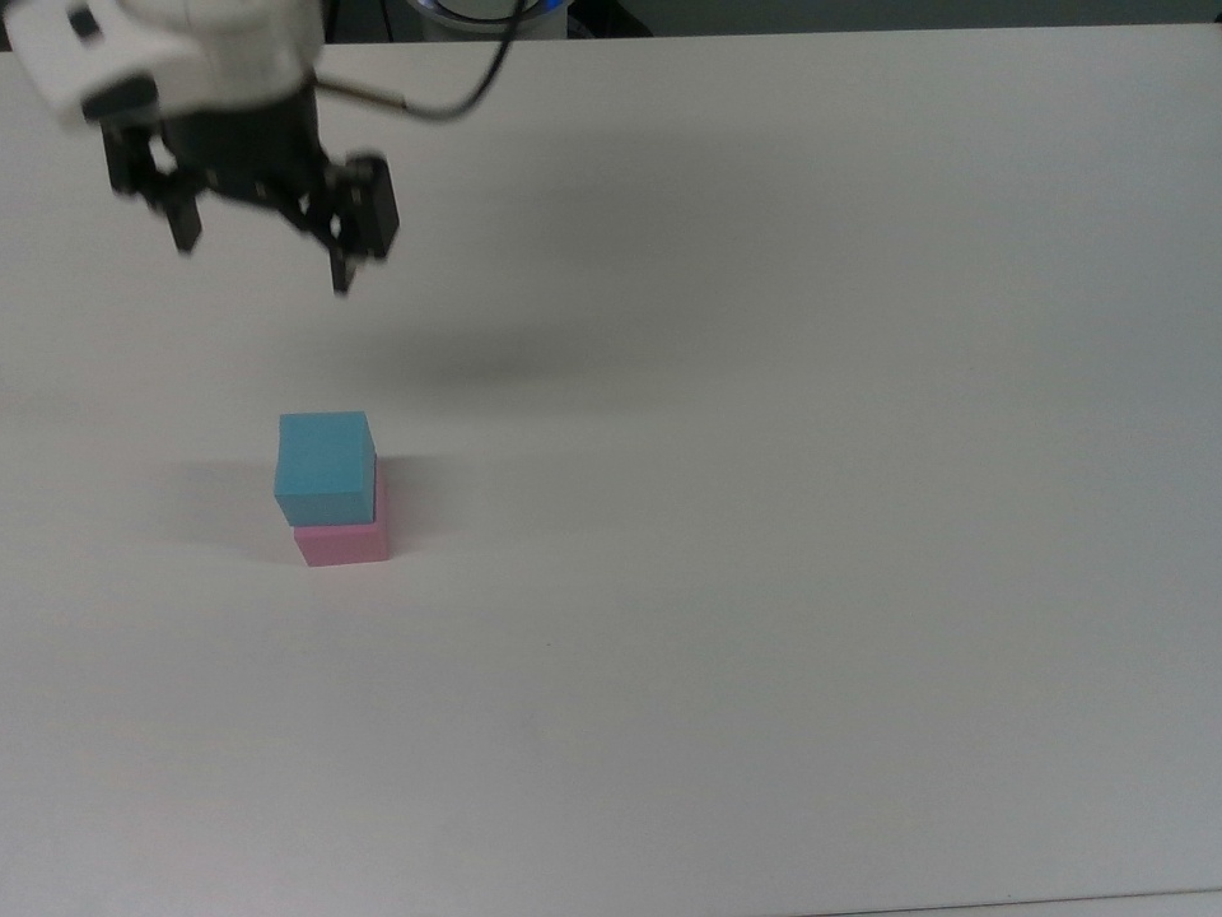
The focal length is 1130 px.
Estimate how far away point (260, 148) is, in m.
0.53
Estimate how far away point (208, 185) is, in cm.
58.2
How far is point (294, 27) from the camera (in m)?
0.48
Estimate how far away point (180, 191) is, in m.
0.59
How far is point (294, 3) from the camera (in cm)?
47.1
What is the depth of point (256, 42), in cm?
47.2
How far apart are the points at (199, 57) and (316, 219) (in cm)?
13.9
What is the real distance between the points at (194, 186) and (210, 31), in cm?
14.2
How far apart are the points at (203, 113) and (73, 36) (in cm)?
6.2
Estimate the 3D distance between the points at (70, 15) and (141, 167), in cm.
15.5
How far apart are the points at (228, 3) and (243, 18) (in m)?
0.009
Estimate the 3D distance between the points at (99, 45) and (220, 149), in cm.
7.8
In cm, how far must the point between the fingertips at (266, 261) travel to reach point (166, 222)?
5.8
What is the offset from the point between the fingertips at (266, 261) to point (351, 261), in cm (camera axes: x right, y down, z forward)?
5.6, 0.5, -3.0
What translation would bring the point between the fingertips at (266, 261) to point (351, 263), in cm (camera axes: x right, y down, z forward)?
5.6, 0.6, -3.0
